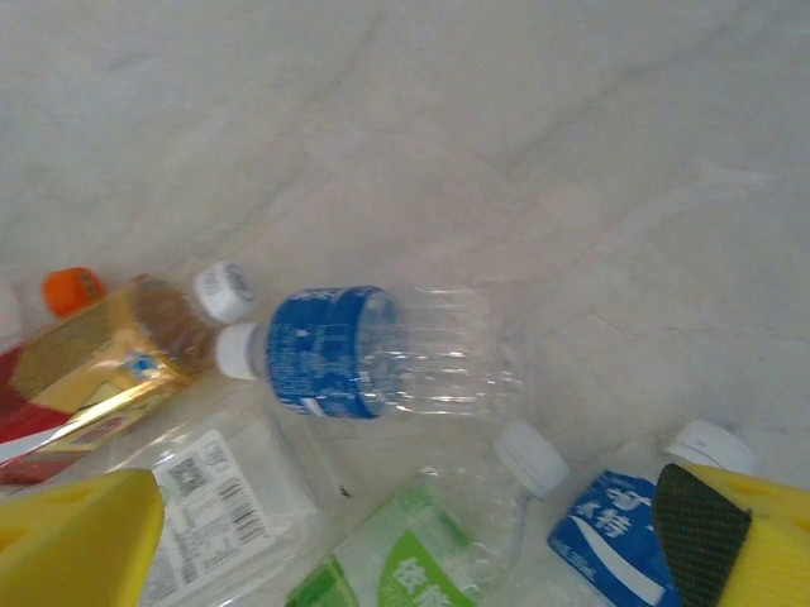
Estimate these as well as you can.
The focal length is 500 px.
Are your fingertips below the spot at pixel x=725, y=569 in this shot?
No.
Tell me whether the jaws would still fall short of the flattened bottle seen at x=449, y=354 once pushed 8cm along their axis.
yes
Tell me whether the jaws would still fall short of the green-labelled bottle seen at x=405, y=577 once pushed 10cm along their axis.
no
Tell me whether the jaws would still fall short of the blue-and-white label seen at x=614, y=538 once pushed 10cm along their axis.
no
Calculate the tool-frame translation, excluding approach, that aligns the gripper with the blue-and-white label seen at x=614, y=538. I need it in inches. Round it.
Move the gripper 3in to the right and 4in down.
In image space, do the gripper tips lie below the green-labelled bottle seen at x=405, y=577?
No.
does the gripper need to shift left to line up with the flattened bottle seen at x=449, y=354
no
